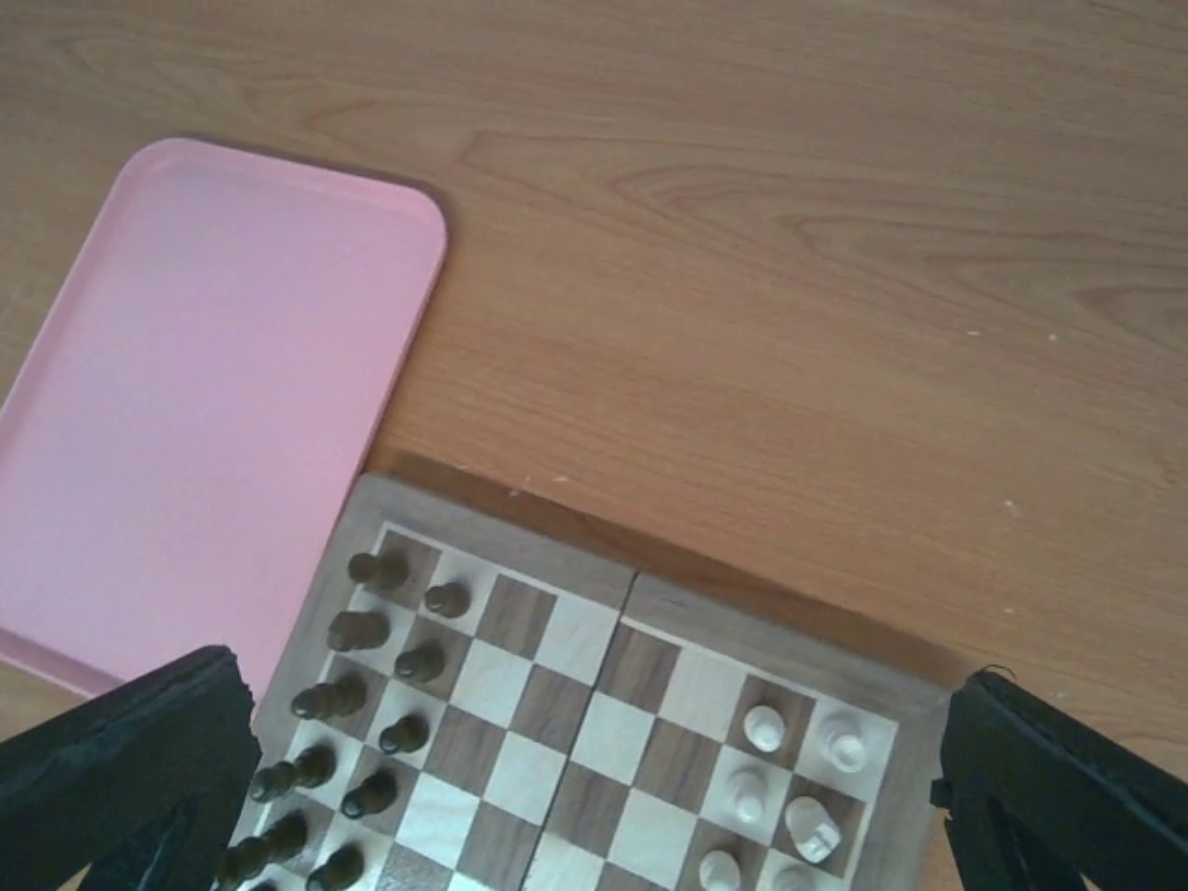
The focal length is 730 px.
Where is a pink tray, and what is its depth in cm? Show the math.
Position in the image: (199, 394)
Opposite edges: (75, 689), (295, 164)
Size in pixels = √((295 − 75)² + (689 − 164)²) = 569 px
Physical size ≈ 30.8 cm
Depth = focal length × physical size / size in pixels = 730 × 30.8 / 569 = 39.5 cm
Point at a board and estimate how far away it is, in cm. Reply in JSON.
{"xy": [587, 704], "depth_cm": 31.4}
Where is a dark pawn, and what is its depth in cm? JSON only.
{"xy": [310, 769], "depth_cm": 31.3}
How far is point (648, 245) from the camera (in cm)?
38.7
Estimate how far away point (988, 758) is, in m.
0.081
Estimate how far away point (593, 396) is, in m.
0.372
